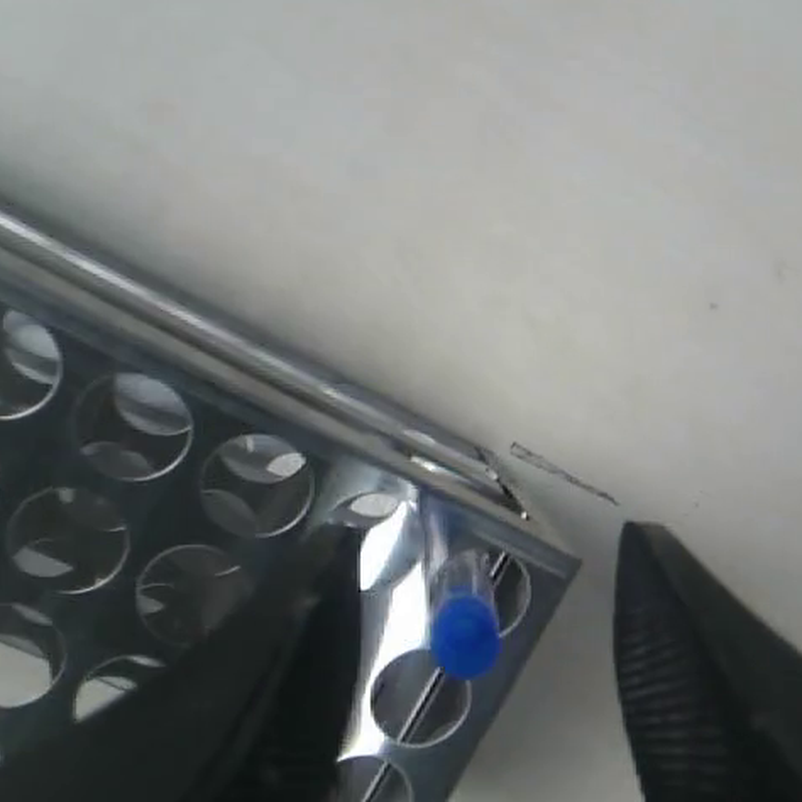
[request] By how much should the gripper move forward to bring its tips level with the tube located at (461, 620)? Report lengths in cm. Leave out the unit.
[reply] 2.0
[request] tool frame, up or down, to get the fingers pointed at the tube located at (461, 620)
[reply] down
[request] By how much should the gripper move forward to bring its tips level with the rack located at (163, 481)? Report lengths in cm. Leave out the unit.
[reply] 4.4
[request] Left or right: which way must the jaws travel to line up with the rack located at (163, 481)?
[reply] left
